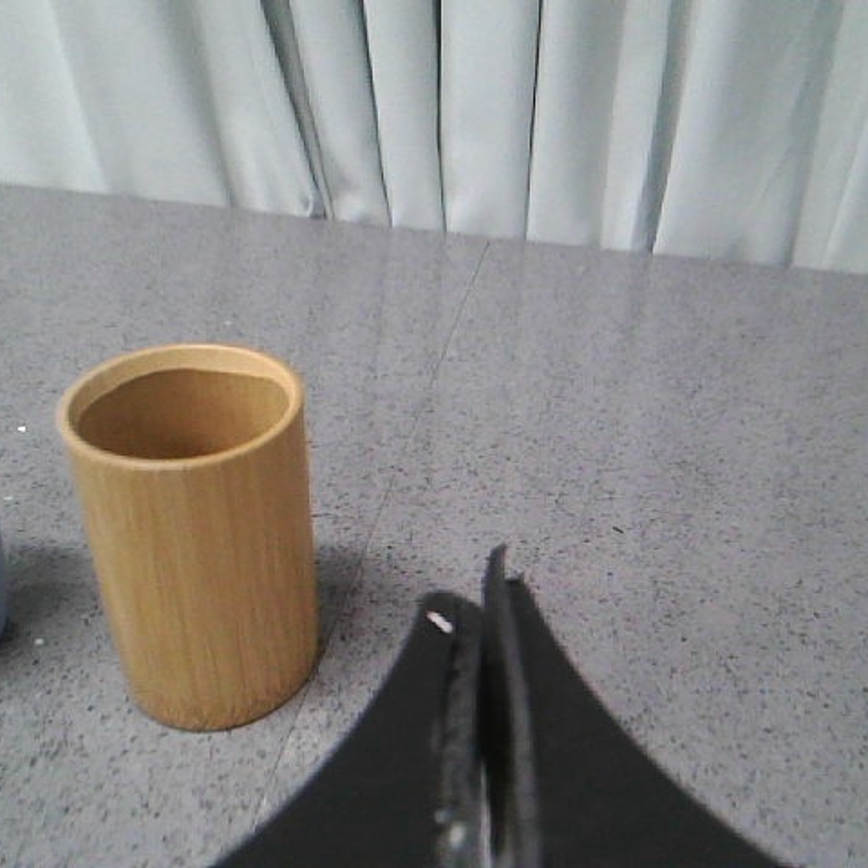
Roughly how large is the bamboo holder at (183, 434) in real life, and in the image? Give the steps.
Actual size ≈ 14.8 cm
Edges: (176, 345), (200, 730)
Apparent size = √((200 - 176)² + (730 - 345)²) = 386 px
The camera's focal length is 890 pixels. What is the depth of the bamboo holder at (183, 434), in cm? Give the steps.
Distance = focal length · actual size / apparent size = 890 · 14.8 / 386 = 34.1 cm
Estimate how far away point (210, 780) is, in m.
0.33
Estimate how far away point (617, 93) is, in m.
0.70
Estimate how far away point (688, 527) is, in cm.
46.1
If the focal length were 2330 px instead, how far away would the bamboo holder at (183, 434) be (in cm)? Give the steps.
Distance = focal length · actual size / apparent size = 2330 · 14.8 / 386 = 89.3 cm
